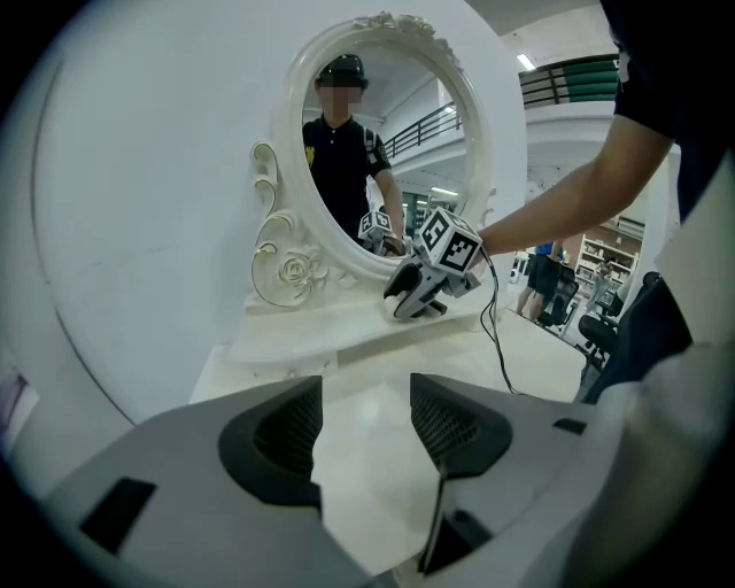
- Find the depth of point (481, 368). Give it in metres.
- From the lens, point (481, 368) is about 0.346 m away.
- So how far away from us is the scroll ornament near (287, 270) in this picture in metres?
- The image puts the scroll ornament near (287, 270) at a depth of 0.307 m.
